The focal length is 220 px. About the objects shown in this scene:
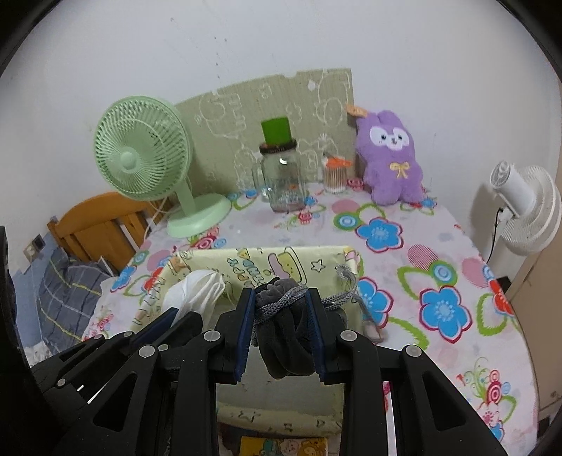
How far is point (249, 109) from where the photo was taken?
44.2 centimetres

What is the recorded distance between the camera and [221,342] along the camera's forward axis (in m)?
0.074

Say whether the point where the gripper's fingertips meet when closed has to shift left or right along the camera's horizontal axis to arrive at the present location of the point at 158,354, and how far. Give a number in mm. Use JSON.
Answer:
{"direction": "left", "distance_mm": 47}

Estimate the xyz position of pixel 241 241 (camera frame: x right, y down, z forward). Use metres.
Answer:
(-0.071, 0.003, 0.398)

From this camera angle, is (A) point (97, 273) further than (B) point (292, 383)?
Yes

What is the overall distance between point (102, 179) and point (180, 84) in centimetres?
45.0

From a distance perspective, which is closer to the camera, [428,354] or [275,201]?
[428,354]

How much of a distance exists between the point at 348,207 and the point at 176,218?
399mm

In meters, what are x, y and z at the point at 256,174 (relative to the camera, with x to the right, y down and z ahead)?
(-0.059, -0.173, 0.549)

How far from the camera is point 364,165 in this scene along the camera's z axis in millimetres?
437

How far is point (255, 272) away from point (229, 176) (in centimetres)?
40.5

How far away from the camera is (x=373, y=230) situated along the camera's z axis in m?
0.348

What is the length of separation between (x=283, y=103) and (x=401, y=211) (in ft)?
1.154

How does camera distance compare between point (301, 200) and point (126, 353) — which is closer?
point (126, 353)

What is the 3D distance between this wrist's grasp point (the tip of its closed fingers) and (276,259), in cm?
8.6

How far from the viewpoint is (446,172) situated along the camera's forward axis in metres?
0.472

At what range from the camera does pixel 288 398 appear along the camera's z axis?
0.170 metres

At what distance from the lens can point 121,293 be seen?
34.0 centimetres

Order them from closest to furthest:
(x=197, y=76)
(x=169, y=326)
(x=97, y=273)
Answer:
(x=169, y=326)
(x=197, y=76)
(x=97, y=273)

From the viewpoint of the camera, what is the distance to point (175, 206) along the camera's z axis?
59.9 centimetres

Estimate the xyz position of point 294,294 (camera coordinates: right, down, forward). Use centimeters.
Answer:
(0.9, 3.1, 12.2)

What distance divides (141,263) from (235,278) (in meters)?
0.305

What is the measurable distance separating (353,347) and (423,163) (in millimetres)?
600

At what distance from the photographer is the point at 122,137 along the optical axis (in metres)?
0.267

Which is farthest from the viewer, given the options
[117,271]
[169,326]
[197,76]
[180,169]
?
[117,271]

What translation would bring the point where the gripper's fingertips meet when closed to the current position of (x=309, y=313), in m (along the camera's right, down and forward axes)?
(0.014, 0.000, -0.027)

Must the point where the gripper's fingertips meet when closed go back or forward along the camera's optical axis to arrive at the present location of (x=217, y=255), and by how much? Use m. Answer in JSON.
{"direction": "forward", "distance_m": 0.092}
